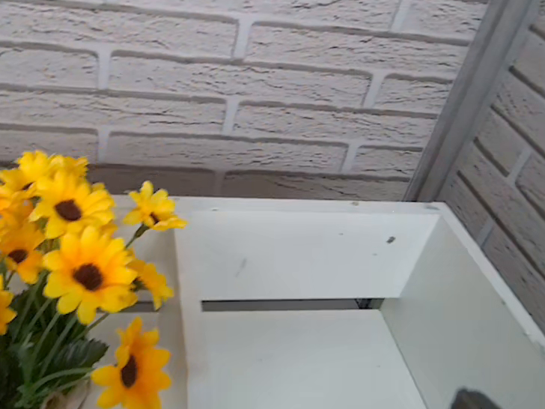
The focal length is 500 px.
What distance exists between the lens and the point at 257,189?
0.664 metres

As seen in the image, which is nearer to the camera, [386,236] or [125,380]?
[125,380]

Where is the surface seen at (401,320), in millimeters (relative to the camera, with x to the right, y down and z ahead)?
(98, 83, 429)

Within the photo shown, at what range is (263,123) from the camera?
23.84 inches

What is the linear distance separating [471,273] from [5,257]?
11.15 inches

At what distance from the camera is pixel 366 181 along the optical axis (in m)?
0.700

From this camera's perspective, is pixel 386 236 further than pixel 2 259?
Yes

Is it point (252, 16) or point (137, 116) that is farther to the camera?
point (137, 116)

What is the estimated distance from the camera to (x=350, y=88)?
605 millimetres

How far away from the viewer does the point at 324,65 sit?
0.577 metres

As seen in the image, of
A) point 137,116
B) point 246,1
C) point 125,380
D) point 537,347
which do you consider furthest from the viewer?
point 137,116

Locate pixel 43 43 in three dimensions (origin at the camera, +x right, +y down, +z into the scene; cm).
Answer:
(-23.6, -15.4, 47.7)

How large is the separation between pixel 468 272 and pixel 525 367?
0.062 meters

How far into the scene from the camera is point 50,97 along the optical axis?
20.21 inches

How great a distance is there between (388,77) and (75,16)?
36.3 cm

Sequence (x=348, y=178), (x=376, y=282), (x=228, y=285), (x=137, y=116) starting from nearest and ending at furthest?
1. (x=228, y=285)
2. (x=376, y=282)
3. (x=137, y=116)
4. (x=348, y=178)

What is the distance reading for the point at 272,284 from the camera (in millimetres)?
387

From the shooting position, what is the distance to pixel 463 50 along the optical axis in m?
0.610

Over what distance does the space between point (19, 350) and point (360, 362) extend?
0.262 metres

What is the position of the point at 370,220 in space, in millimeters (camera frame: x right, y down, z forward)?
(67, 8, 371)

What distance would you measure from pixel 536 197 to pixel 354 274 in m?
0.273

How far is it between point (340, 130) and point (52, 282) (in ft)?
1.619

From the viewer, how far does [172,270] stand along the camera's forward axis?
30.1 cm
